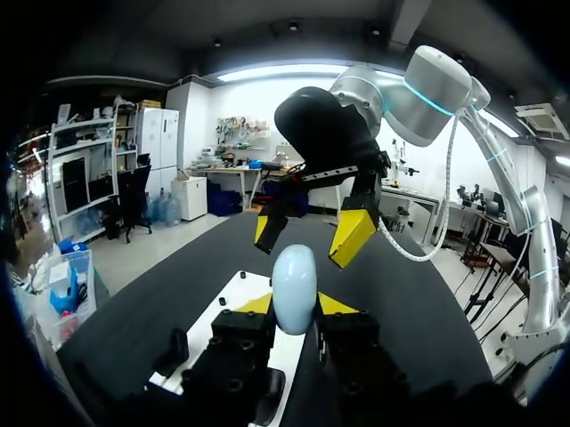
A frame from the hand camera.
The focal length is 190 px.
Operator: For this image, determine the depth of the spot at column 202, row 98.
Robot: 2.84 meters
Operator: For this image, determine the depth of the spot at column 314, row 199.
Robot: 3.08 meters
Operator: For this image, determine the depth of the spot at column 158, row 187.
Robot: 2.56 meters
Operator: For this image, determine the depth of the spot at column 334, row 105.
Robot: 0.15 meters
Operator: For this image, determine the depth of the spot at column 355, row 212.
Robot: 0.12 meters
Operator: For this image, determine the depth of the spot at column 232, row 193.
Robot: 2.91 meters
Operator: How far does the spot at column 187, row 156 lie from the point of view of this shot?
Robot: 2.95 meters
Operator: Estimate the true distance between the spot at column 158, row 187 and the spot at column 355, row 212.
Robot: 3.51 meters
